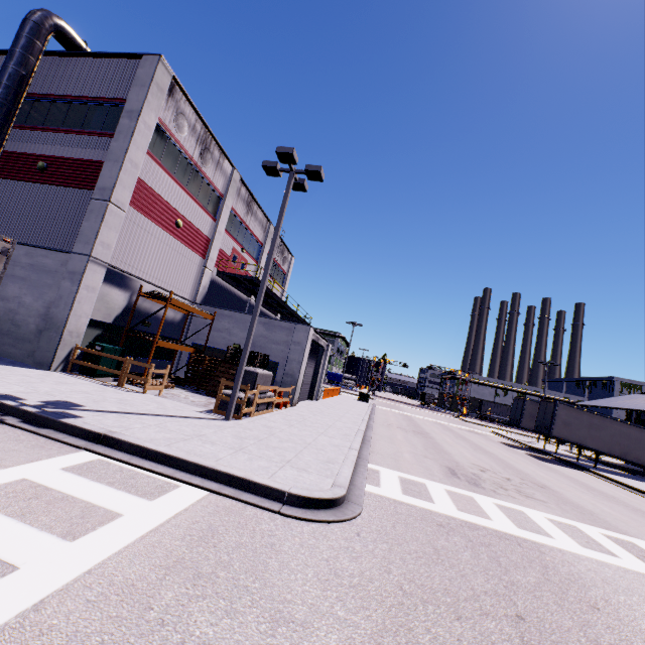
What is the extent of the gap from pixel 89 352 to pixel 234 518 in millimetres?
11777

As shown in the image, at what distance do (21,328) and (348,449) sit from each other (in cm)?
1446

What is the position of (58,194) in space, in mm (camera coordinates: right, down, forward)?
(-12022, -5861, 14711)

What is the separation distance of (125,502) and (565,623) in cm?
662

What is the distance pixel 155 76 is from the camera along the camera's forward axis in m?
14.9

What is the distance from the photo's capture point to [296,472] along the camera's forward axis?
24.5 ft

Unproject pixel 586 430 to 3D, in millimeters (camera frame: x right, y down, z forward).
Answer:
(20008, 8225, 24484)

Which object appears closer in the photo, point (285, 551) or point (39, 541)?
point (39, 541)

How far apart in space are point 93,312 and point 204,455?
433 inches

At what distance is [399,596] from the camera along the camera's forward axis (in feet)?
14.0

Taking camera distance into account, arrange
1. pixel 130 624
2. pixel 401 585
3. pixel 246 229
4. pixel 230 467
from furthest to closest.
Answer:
1. pixel 246 229
2. pixel 230 467
3. pixel 401 585
4. pixel 130 624

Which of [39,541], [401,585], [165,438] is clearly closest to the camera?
[39,541]

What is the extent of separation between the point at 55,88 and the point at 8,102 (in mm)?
2818

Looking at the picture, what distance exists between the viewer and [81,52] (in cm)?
1588

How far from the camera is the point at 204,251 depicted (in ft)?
70.5

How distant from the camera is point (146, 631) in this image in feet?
9.60

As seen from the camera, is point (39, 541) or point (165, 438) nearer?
point (39, 541)

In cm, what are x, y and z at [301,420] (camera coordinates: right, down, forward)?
(-95, 453, 1488)

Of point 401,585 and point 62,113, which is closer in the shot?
point 401,585

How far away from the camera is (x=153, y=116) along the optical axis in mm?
15266

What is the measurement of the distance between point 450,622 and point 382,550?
148 cm

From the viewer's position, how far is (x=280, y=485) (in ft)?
20.9

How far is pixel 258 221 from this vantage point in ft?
92.9
